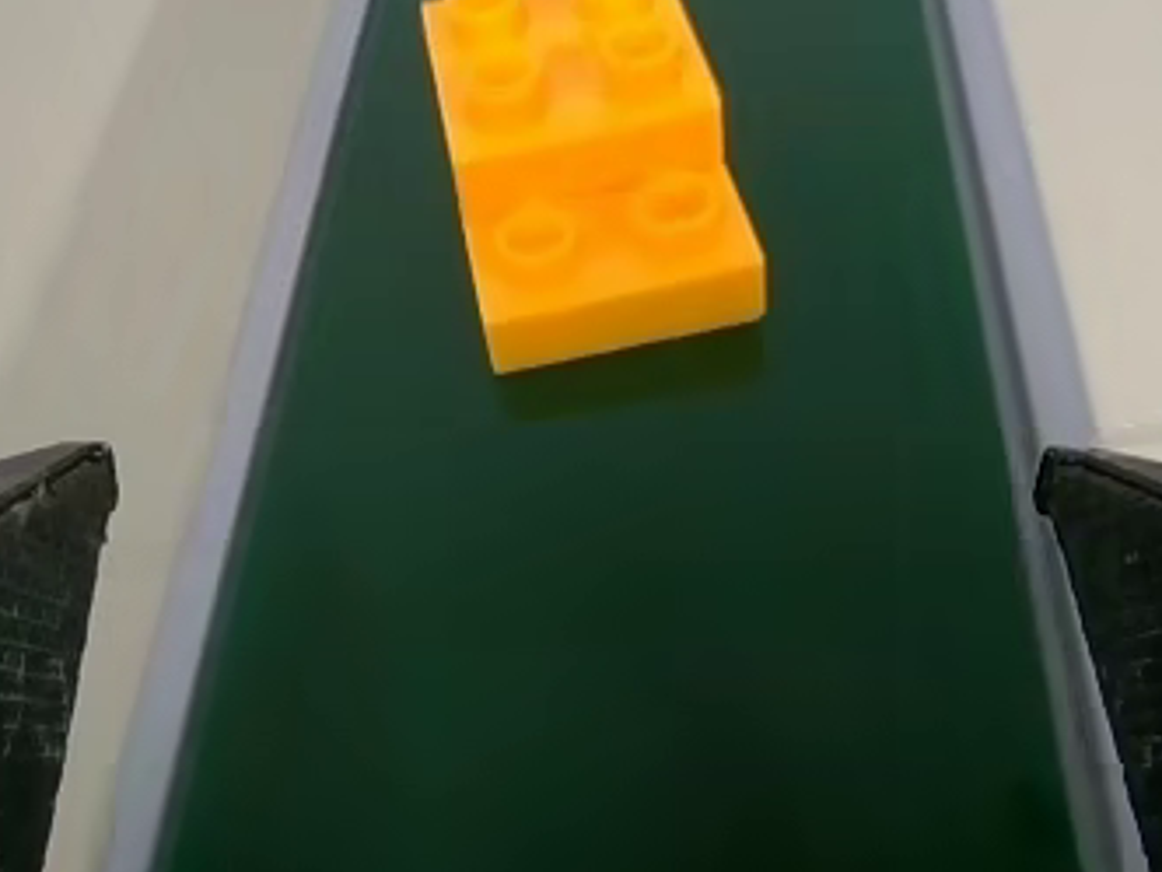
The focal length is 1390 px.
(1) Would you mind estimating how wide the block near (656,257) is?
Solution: It measures about 1.8 cm.
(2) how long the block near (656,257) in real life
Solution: Probably 3.0 cm.
